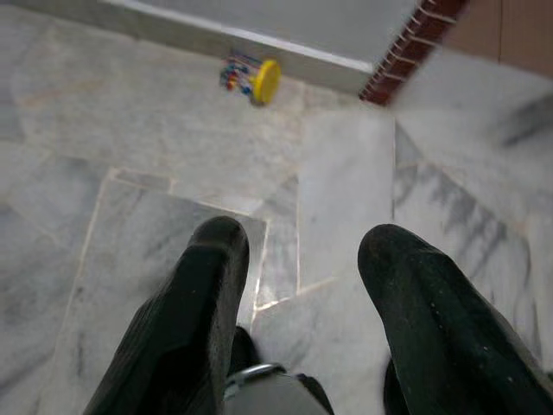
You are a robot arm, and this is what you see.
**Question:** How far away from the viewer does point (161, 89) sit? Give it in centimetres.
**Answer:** 71.9 cm

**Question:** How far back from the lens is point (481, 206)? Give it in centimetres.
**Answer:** 76.8 cm

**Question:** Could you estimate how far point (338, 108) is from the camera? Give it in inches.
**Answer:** 30.0 in

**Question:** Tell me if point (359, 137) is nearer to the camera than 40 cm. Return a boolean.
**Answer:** False

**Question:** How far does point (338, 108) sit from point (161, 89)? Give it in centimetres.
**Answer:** 37.3 cm

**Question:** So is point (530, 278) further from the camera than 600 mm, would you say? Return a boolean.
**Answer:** True

